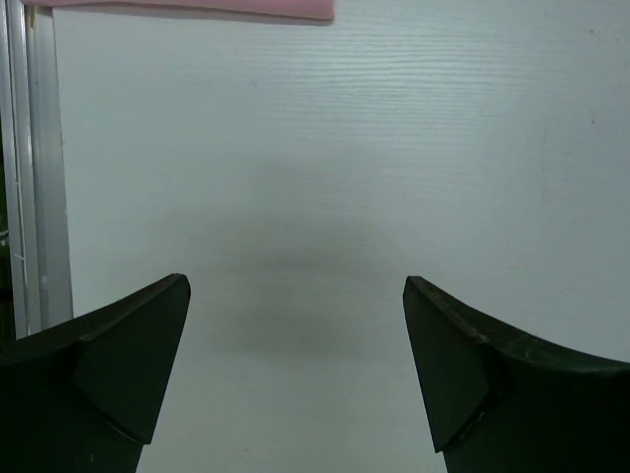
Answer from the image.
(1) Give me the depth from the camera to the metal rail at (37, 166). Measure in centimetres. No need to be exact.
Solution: 31
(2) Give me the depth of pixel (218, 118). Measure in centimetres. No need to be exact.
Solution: 29
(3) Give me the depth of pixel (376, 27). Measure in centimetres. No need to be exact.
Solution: 27
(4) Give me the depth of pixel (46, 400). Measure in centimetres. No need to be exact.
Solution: 7
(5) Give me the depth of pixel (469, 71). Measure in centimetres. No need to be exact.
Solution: 28
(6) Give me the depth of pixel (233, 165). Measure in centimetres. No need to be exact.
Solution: 30
